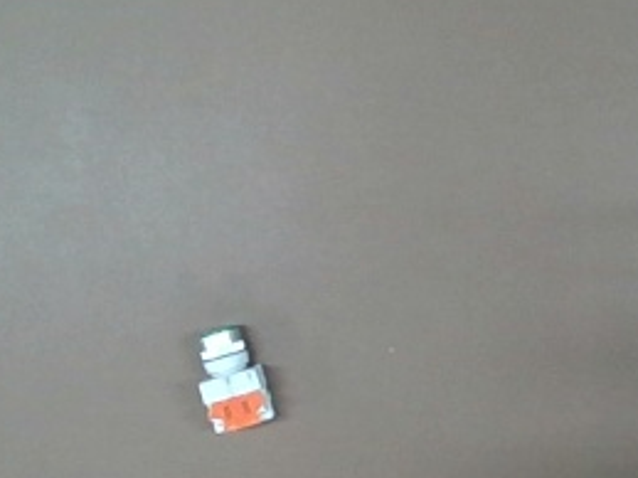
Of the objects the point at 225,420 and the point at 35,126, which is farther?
the point at 35,126

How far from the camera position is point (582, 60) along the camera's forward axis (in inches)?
23.69

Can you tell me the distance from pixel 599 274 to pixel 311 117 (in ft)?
0.679

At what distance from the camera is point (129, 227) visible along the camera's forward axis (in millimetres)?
622

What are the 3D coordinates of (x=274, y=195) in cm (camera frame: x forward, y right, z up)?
(61.5, -2.7, 2.5)

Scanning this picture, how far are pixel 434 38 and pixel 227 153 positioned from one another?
14.7 centimetres

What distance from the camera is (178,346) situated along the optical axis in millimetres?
619

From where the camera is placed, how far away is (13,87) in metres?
0.628

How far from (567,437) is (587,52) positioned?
243 mm

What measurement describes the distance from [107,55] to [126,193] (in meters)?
0.085

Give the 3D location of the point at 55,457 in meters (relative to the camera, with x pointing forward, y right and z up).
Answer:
(0.624, -0.171, -0.142)

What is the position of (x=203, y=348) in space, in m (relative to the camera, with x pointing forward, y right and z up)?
(0.618, -0.073, -0.071)

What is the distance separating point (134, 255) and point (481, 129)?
0.233 meters

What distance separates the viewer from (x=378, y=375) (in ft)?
1.996

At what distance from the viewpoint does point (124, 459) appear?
62.0cm

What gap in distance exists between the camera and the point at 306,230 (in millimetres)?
613

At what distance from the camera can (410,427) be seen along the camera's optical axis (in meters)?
0.606

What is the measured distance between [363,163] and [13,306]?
24.0 cm

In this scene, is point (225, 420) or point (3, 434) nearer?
point (225, 420)

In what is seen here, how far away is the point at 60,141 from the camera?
625 millimetres
